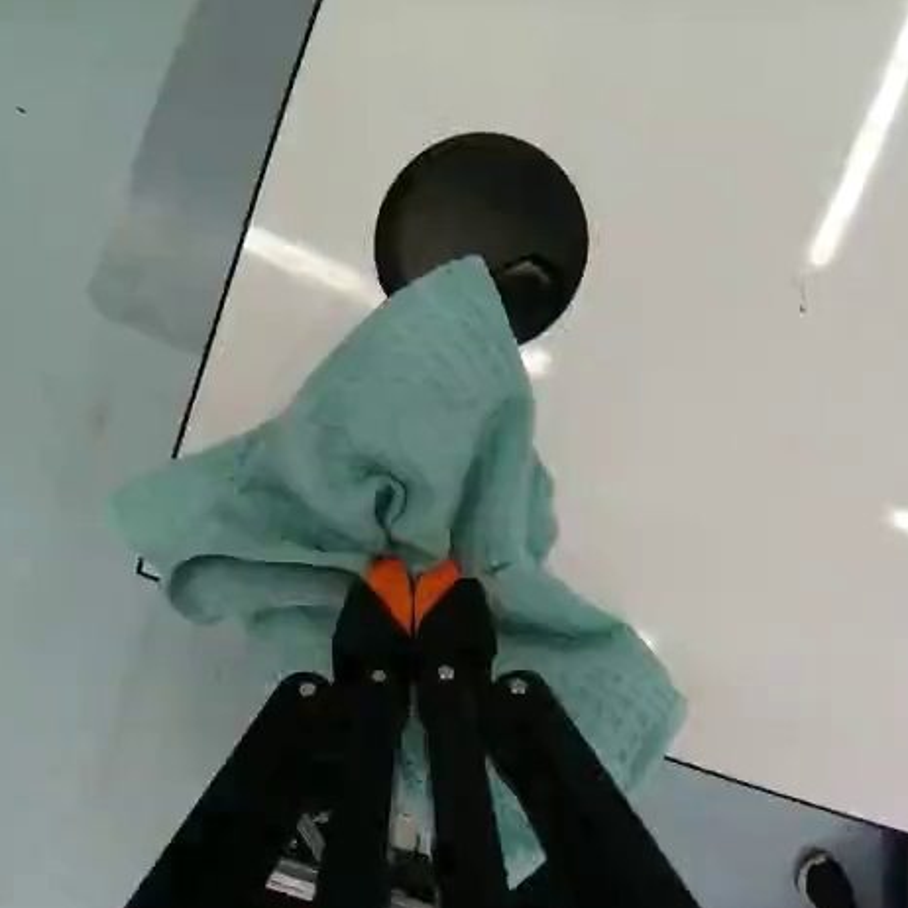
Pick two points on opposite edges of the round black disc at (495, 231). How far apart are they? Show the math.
True size ≈ 8.9 cm
Opposite edges: (387, 193), (585, 264)
Size in the image = sqrt((585 - 387)^2 + (264 - 193)^2) = 210 px
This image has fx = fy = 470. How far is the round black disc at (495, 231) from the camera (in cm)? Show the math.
Distance from the camera = focal length * true size / size in the image = 470 * 8.9 / 210 = 19.9 cm
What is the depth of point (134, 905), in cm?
7.9
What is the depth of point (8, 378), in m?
0.973
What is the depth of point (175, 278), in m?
0.954
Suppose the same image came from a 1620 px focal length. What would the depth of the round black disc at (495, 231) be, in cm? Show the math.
Distance from the camera = focal length * true size / size in the image = 1620 * 8.9 / 210 = 68.7 cm
